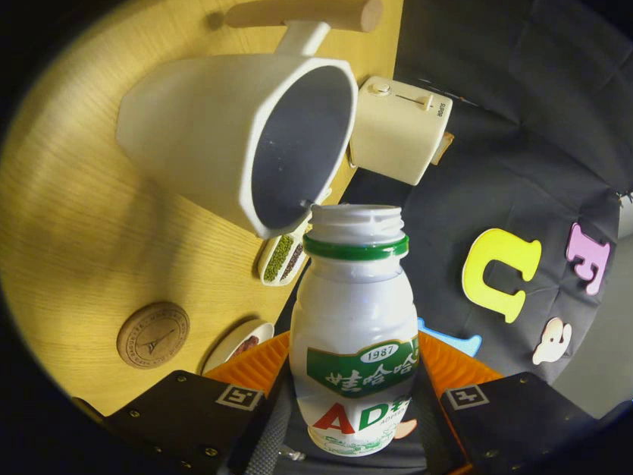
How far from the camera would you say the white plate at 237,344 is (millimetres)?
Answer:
Approximately 292 millimetres.
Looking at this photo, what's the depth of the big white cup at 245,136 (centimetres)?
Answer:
Approximately 5.6 centimetres.
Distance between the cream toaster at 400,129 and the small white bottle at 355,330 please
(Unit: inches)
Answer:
Approximately 14.0 inches.
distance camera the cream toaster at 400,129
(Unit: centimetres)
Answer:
Approximately 33.0 centimetres.
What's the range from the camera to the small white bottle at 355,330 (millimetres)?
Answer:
Approximately 82 millimetres.
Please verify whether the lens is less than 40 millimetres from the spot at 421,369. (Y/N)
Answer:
N.
